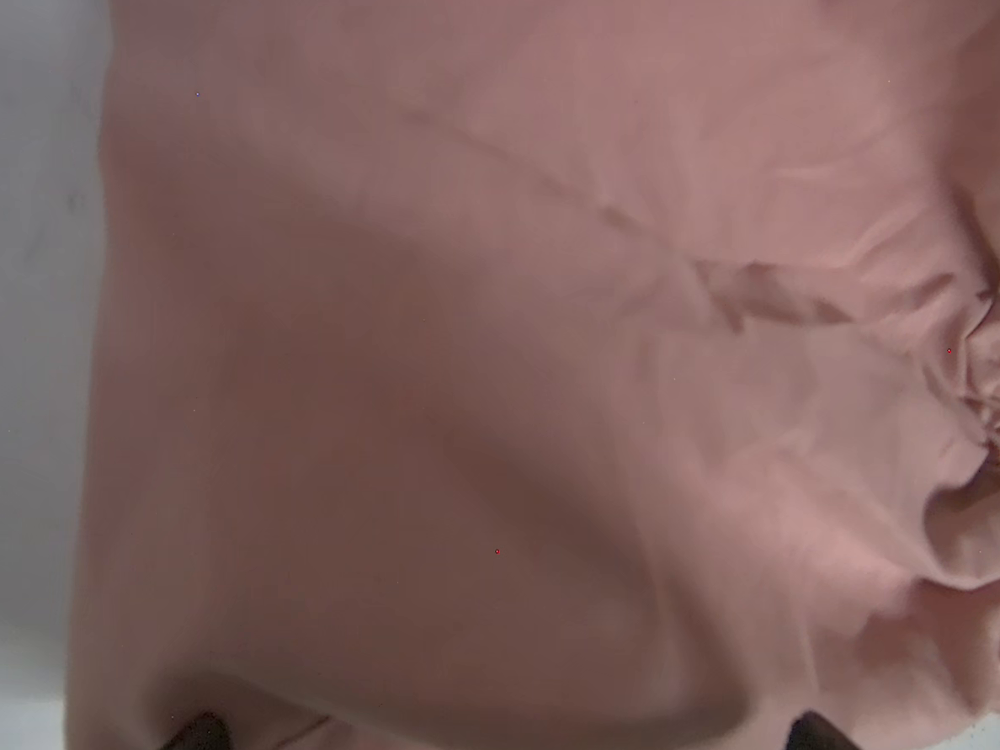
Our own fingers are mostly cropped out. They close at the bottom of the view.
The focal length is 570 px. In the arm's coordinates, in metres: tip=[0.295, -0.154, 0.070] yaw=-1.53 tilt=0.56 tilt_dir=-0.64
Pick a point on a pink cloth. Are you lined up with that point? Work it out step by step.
Pink cloth: at (644, 280)
Where the gripper would land: (416, 617)
Error right in the picture ≈ 0.051 m
Error up in the picture ≈ 0.080 m
Picture right, in the arm's axes = (cos(yaw), sin(yaw)) = (cos(-1.53), sin(-1.53)) = (0.041, -0.999)
Picture up, in the arm's axes = (-sin(yaw), cos(yaw)) = (0.999, 0.041)
Move = error right × picture right + error up × picture up = 0.051 × (0.041, -0.999) + 0.080 × (0.999, 0.041) = (0.082, -0.048) m
New position = tip + move = (0.295, -0.154) + (0.082, -0.048) = (0.377, -0.202) m
Length of the move = √(0.082² + (-0.048)²) = 0.095 m
Lined up (within 0.02 m)? 0.095 ≥ 0.02, so no
